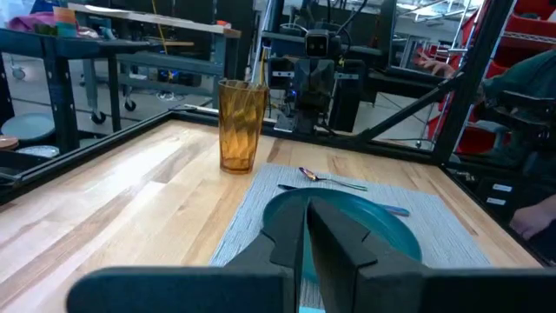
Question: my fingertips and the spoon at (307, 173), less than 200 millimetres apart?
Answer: no

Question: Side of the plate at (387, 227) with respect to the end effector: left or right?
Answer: Right for the plate at (387, 227).

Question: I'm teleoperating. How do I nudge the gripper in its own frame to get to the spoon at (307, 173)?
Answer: You'd move 42 millimetres right, 157 millimetres down and 412 millimetres forward.

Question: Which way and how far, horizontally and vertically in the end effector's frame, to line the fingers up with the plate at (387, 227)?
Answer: Shift 144 millimetres right and 176 millimetres down.

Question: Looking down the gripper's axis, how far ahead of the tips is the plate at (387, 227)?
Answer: Around 254 millimetres to go.

